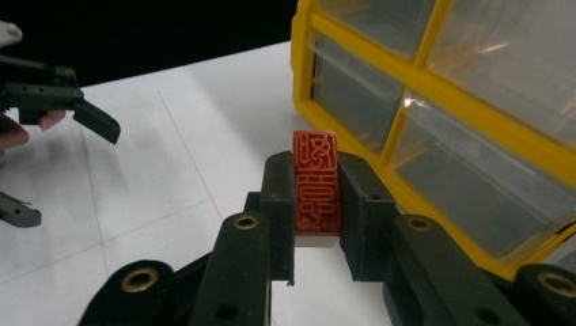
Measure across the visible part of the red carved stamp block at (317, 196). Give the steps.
Actual size ≈ 3.6 cm
Edges: (314, 131), (319, 234)
Size in pixels = √((319 - 314)² + (234 - 131)²) = 103 px
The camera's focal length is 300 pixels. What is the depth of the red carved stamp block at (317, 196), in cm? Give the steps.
Depth = focal length × actual size / size in pixels = 300 × 3.6 / 103 = 10.5 cm
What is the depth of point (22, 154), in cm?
29.6
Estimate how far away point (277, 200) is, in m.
0.08
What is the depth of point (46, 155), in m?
0.30
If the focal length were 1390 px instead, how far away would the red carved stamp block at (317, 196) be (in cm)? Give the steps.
Depth = focal length × actual size / size in pixels = 1390 × 3.6 / 103 = 48.6 cm
